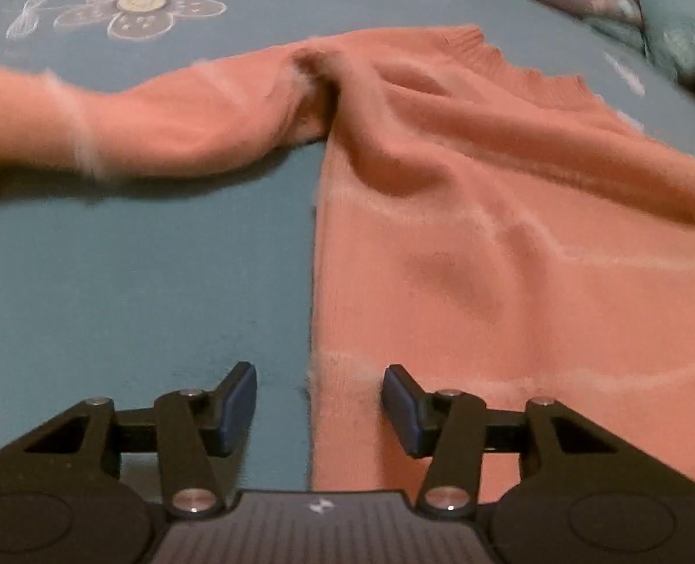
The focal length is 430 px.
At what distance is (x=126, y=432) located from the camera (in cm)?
9.1

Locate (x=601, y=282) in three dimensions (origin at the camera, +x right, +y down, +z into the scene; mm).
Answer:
(158, 1, 234)

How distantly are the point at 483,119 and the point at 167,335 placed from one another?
232 millimetres

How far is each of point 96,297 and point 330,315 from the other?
102 millimetres

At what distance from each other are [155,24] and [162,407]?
14.13 inches

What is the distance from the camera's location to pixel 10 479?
50 mm

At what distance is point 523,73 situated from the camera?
0.370 metres

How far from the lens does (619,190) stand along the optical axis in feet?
0.966

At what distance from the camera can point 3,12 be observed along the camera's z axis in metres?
0.295

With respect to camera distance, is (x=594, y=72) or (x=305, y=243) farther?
(x=594, y=72)

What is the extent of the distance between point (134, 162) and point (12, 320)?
0.312ft

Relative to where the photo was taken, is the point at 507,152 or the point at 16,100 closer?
the point at 16,100

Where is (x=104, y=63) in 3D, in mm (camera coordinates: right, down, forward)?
(-183, -167, 260)

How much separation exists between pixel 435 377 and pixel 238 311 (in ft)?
0.283

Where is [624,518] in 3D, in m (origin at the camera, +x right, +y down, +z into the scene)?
(0.042, 0.035, 0.047)

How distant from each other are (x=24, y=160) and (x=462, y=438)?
0.748 ft

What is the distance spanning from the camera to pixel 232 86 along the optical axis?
0.239m

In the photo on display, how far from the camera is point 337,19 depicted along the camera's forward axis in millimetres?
376

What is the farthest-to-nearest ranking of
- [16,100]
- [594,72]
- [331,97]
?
[594,72], [331,97], [16,100]

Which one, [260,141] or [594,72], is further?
[594,72]

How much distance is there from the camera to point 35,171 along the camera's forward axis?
189mm

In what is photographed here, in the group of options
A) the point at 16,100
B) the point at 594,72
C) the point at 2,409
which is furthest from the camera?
the point at 594,72

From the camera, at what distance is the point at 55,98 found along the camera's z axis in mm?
168
